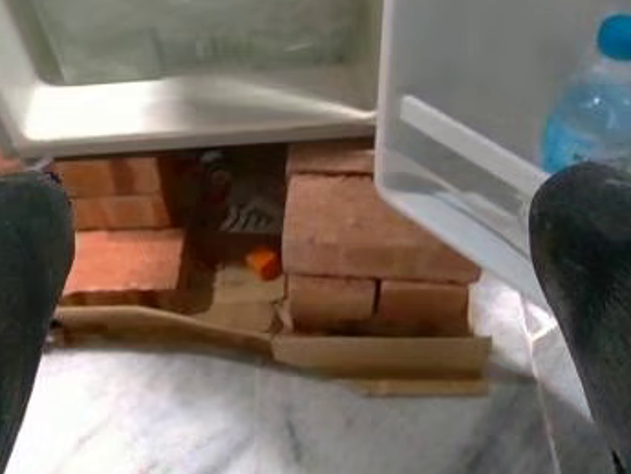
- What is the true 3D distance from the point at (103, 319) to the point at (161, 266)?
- Roughly 9.1 cm.
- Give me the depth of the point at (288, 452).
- Roughly 82.2 cm.
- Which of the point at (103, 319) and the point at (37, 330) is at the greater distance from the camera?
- The point at (103, 319).
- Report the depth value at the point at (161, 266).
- Roughly 87.9 cm.
